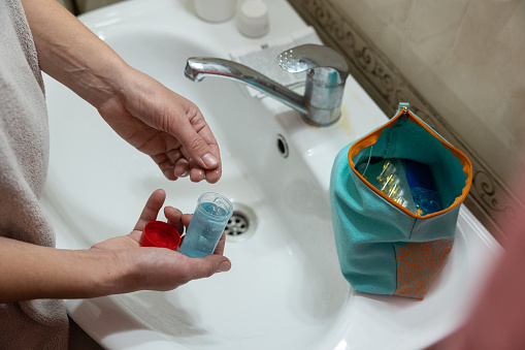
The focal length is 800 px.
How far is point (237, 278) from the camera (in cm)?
92.8
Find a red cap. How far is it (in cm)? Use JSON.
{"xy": [160, 235], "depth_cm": 81.8}
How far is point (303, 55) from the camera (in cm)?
83.8
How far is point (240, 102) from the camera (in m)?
1.02
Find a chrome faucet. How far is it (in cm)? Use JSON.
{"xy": [292, 61], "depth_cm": 83.2}
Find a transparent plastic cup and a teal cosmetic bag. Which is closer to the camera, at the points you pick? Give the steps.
Transparent plastic cup: pixel (206, 225), depth: about 79.6 cm
Teal cosmetic bag: pixel (396, 207), depth: about 71.8 cm
Compare the depths: 71.8 < 79.6
Closer to the camera: teal cosmetic bag
